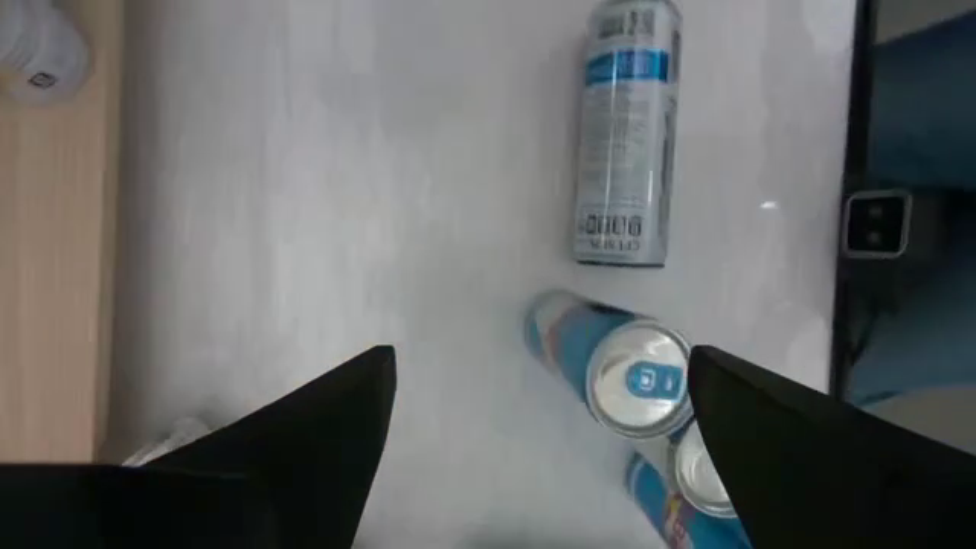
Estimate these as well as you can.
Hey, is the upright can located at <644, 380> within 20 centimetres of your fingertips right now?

Yes.

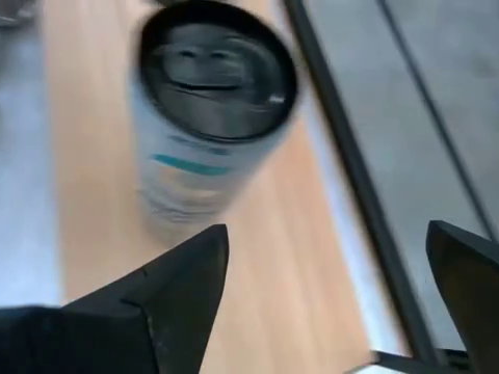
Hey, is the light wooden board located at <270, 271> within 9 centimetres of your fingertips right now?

No.

